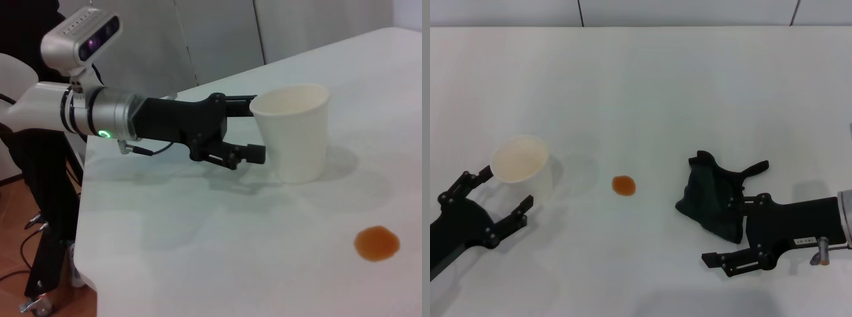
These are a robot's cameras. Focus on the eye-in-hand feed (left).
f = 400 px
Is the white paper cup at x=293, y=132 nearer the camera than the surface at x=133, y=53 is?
Yes.
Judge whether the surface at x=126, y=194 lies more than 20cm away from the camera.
Yes.
